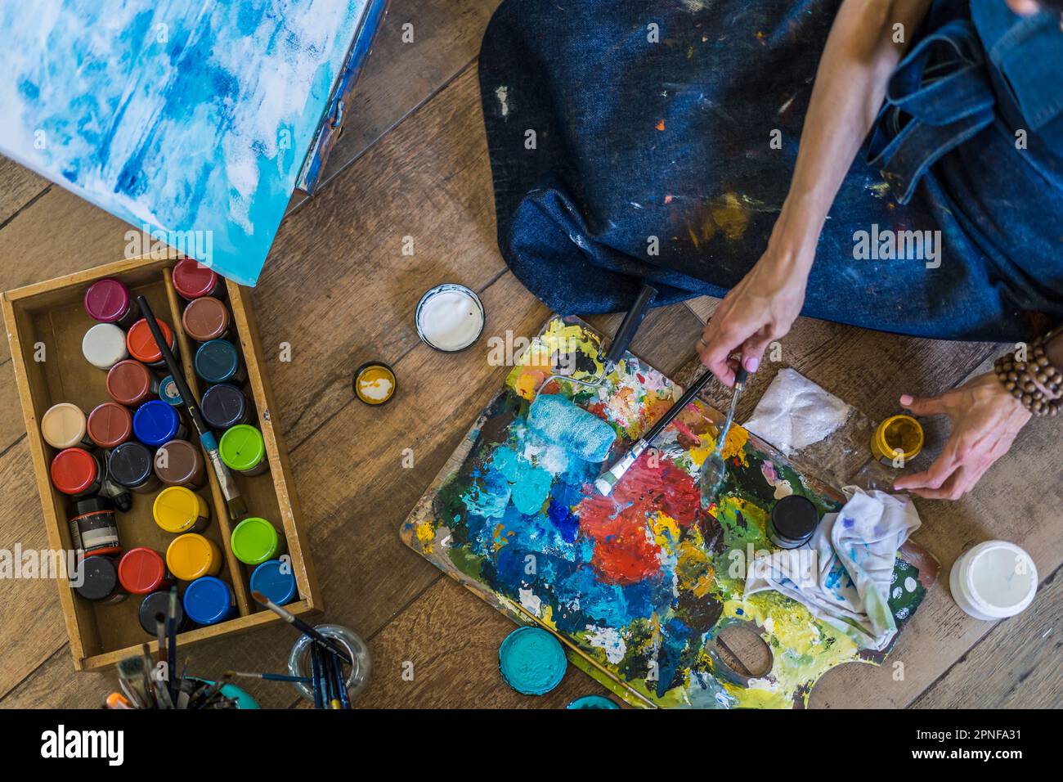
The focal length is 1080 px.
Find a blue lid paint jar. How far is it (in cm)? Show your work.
Location: (531, 661)
Opposite edges: (506, 636), (557, 684)
Apparent size = sqrt((557 - 506)^2 + (684 - 636)^2) = 70 px
Physical size ≈ 5.5 cm
Distance from the camera = focal length * physical size / apparent size = 1080 * 5.5 / 70 = 84.9 cm
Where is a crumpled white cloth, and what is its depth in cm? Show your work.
Location: (845, 565)
Opposite edges: (805, 605), (911, 503)
Apparent size = sqrt((911 - 805)^2 + (605 - 503)^2) = 147 px
Physical size ≈ 11.5 cm
Distance from the camera = focal length * physical size / apparent size = 1080 * 11.5 / 147 = 84.5 cm
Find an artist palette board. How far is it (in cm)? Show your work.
Location: (634, 538)
Opposite edges: (460, 445), (881, 658)
Apparent size = sqrt((881 - 460)^2 + (658 - 445)^2) = 472 px
Physical size ≈ 37.2 cm
Distance from the camera = focal length * physical size / apparent size = 1080 * 37.2 / 472 = 85.1 cm
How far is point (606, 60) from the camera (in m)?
0.847
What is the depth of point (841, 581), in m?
0.846
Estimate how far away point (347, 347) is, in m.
0.894
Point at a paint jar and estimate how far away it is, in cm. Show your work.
Location: (994, 580)
Opposite edges: (949, 586), (1037, 575)
Apparent size = sqrt((1037 - 949)^2 + (586 - 575)^2) = 89 px
Physical size ≈ 6.9 cm
Distance from the camera = focal length * physical size / apparent size = 1080 * 6.9 / 89 = 83.7 cm
